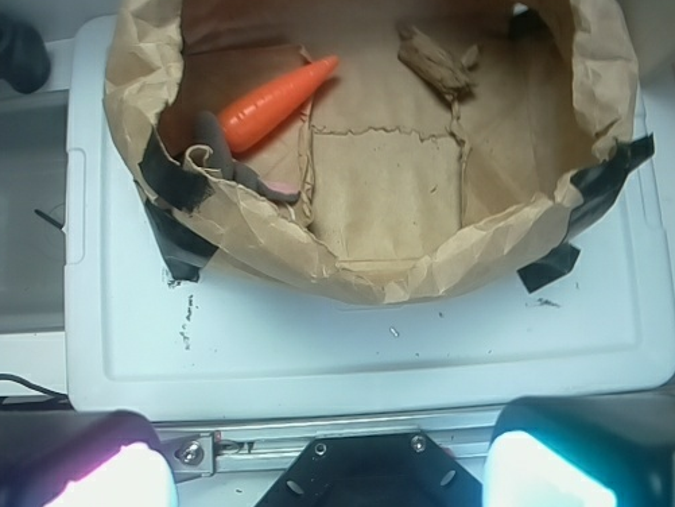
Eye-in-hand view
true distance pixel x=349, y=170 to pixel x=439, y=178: 6.3 cm.
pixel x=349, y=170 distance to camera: 31.0 cm.
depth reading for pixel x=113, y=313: 30.6 cm.
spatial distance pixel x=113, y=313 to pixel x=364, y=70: 25.1 cm.
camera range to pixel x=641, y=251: 32.0 cm.
